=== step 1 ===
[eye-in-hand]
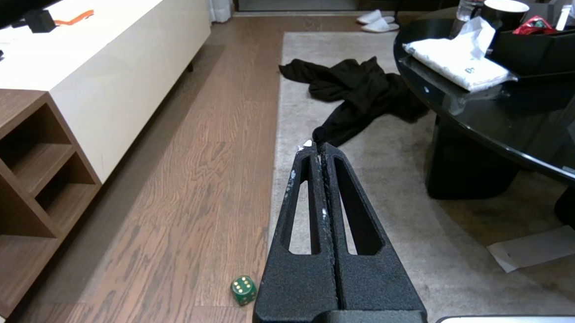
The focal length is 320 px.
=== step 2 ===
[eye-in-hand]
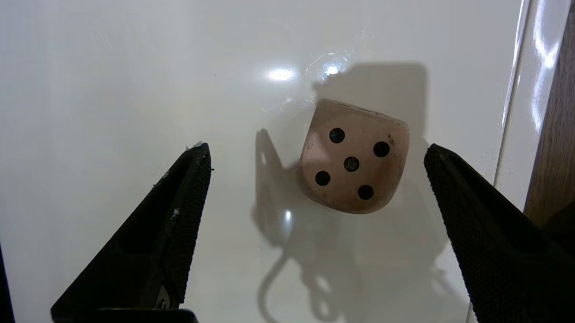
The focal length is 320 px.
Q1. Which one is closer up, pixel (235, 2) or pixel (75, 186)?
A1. Of pixel (235, 2) and pixel (75, 186), nearest the camera position is pixel (235, 2).

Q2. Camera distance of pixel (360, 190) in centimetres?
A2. The camera sees pixel (360, 190) at a depth of 15.8cm.

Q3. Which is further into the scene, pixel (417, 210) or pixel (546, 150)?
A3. Of the two, pixel (417, 210) and pixel (546, 150), the farther is pixel (546, 150).

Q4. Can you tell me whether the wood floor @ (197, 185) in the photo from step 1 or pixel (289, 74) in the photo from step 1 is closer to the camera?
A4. Between the wood floor @ (197, 185) in the photo from step 1 and pixel (289, 74) in the photo from step 1, the lens is nearest to the wood floor @ (197, 185) in the photo from step 1.

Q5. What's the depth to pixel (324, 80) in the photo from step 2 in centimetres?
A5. The estimated depth of pixel (324, 80) in the photo from step 2 from the camera is 19.2cm.

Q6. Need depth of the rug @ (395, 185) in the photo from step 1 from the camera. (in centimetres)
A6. The rug @ (395, 185) in the photo from step 1 sits 101.3cm from the camera.

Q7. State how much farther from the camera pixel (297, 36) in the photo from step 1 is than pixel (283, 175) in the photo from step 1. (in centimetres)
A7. Along the optical axis, pixel (297, 36) in the photo from step 1 is offset behind pixel (283, 175) in the photo from step 1 by 90.8cm.

